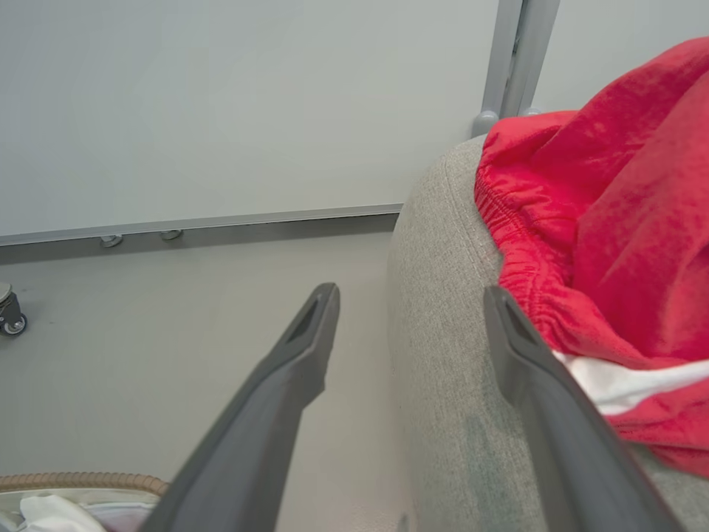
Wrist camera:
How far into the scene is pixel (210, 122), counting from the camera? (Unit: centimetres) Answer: 52 centimetres
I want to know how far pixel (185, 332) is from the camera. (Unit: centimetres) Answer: 57 centimetres
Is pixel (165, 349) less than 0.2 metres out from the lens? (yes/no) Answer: No
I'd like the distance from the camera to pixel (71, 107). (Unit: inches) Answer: 19 inches
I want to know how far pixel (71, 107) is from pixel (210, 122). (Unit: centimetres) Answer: 17 centimetres
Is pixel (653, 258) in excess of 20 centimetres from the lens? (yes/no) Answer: No
